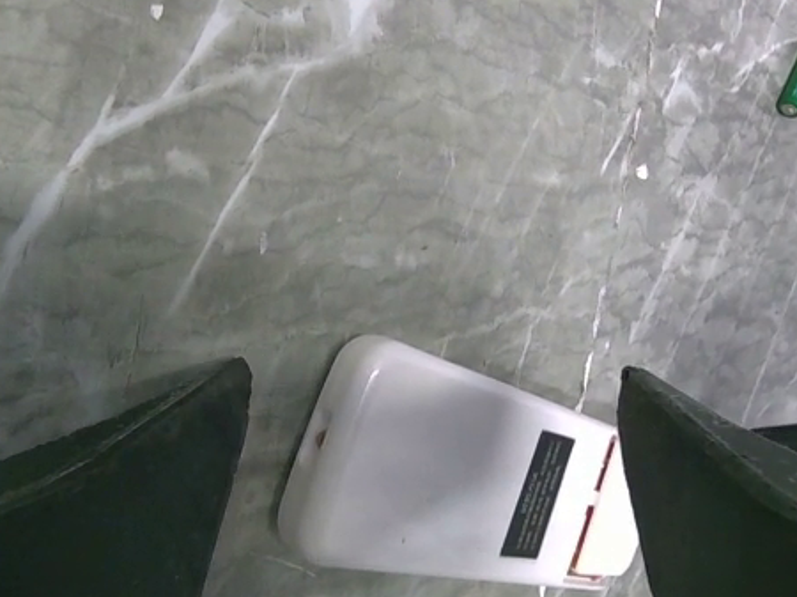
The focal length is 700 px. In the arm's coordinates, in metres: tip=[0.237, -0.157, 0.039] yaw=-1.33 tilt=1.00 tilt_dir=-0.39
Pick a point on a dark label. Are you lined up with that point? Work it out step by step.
Dark label: at (555, 447)
Spot straight below the gripper: (387, 366)
Error right in the image ≈ 0.058 m
Error up in the image ≈ -0.032 m
Image right, in the arm's axes = (cos(yaw), sin(yaw)) = (cos(-1.33), sin(-1.33)) = (0.238, -0.971)
Image up, in the arm's axes = (-sin(yaw), cos(yaw)) = (0.971, 0.238)
Move = error right * image right + error up * image up = 0.058 * (0.238, -0.971) + (-0.032) * (0.971, 0.238) = (-0.017, -0.064) m
New position = tip + move = (0.237, -0.157) + (-0.017, -0.064) = (0.220, -0.221) m
Length of the move = sqrt((-0.017)^2 + (-0.064)^2) = 0.066 m
Lined up (within 0.02 m)? 0.066 >= 0.02, so no
